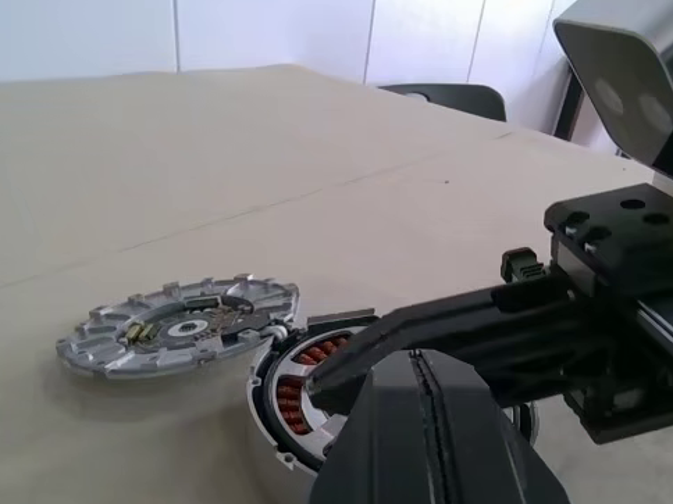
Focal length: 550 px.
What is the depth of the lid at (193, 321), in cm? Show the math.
True size ≈ 8.9 cm
Edges: (65, 364), (296, 287)
Size in pixels = √((296 − 65)² + (364 − 287)²) = 243 px
Distance = focal length × true size ÷ size in pixels = 550 × 8.9 ÷ 243 = 20.1 cm
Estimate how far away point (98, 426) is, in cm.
17.4
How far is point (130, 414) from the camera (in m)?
0.181
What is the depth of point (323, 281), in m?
0.274
